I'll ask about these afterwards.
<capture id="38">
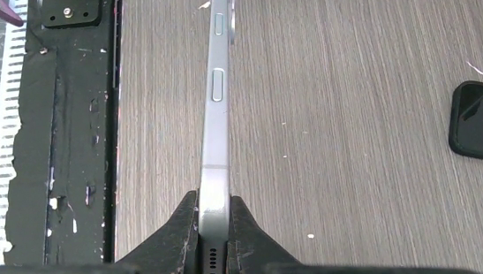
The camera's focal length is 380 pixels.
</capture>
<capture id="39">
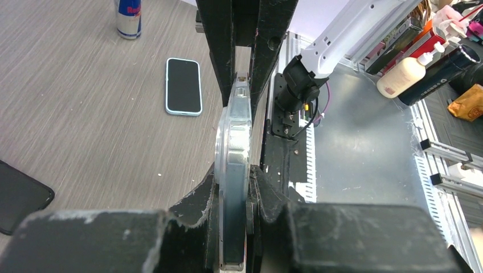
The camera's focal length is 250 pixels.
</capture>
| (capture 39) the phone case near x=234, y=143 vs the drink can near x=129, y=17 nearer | the phone case |
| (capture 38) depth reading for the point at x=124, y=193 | 38 cm |
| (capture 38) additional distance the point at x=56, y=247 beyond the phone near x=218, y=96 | 24 cm |
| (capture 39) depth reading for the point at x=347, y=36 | 43 cm |
